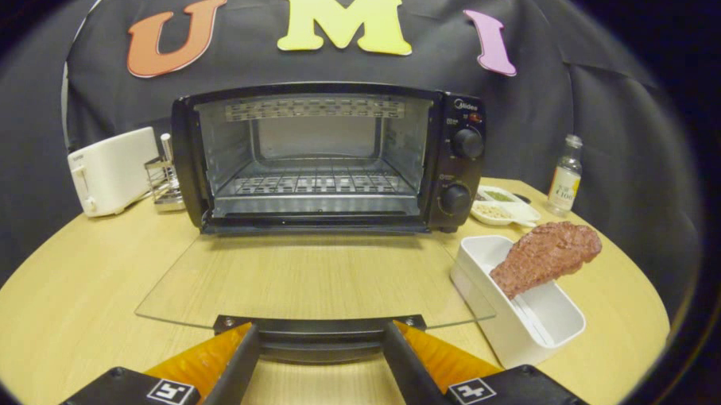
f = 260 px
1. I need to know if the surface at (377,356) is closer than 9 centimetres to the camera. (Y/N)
N
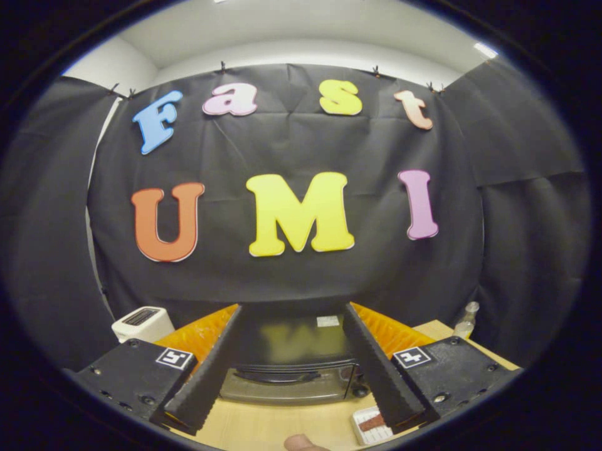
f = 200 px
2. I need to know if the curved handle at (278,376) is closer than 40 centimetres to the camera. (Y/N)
Y
